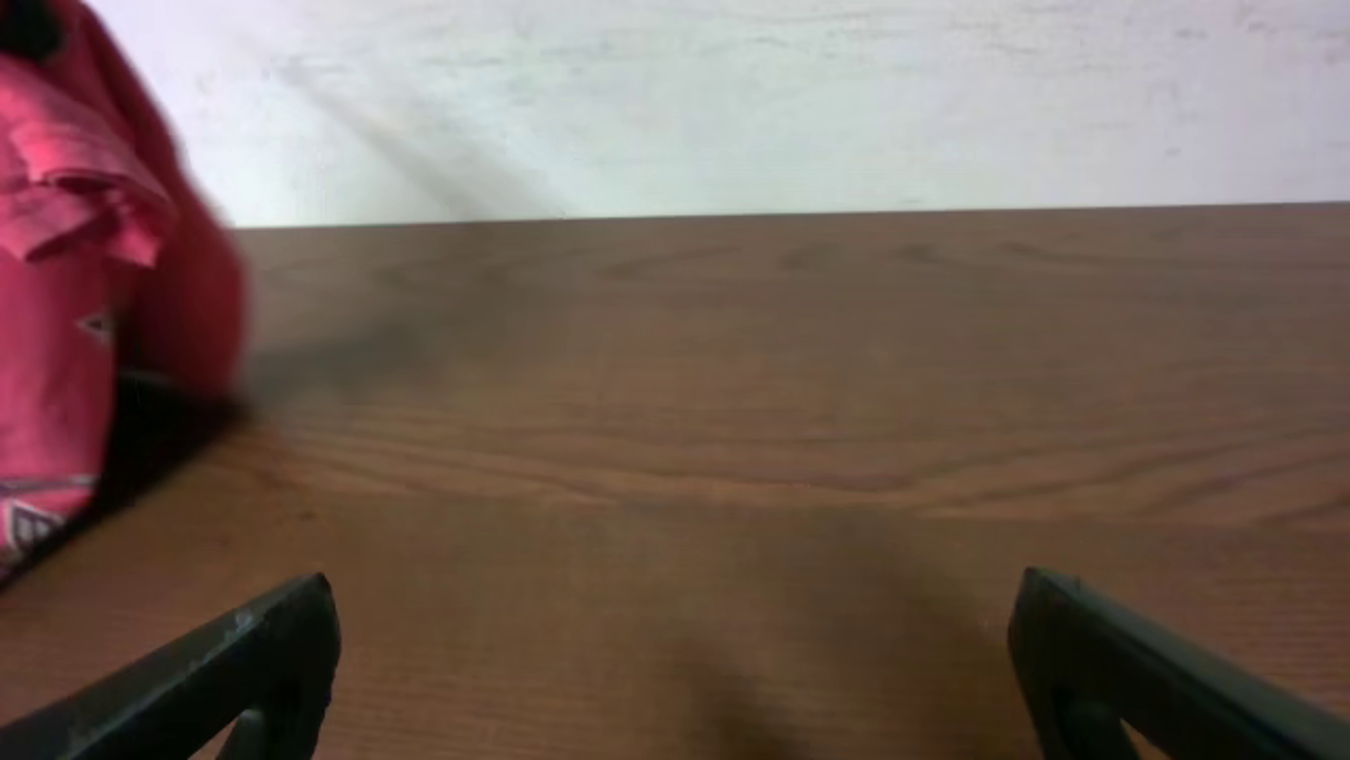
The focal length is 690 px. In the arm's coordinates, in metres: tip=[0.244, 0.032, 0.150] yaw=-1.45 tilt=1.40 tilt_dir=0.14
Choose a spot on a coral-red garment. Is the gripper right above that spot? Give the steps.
Coral-red garment: pixel (91, 235)
Where the gripper would land: below the picture
Offset right in the picture ≈ -0.222 m
Offset up in the picture ≈ 0.183 m
Picture right, in the arm's axes = (cos(yaw), sin(yaw)) = (cos(-1.45), sin(-1.45)) = (0.121, -0.993)
Picture up, in the arm's axes = (-sin(yaw), cos(yaw)) = (0.993, 0.121)
Move = offset right × picture right + offset up × picture up = -0.222 × (0.121, -0.993) + 0.183 × (0.993, 0.121) = (0.155, 0.243) m
New position = tip + move = (0.244, 0.032) + (0.155, 0.243) = (0.399, 0.275) m
Distance to move = √(0.155² + 0.243²) = 0.288 m
Lined up (within 0.02 m)? 0.288 ≥ 0.02, so no
